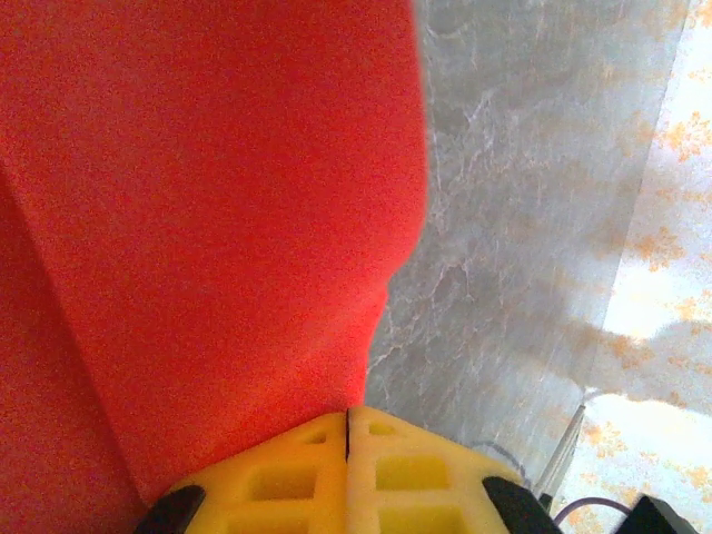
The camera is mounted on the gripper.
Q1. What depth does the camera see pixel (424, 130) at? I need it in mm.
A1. 98 mm

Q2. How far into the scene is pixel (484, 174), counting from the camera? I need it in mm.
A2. 130 mm

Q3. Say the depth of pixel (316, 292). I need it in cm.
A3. 8.2 cm

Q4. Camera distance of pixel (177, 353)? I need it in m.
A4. 0.062 m

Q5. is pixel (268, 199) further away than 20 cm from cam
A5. no

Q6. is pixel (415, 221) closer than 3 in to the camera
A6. no

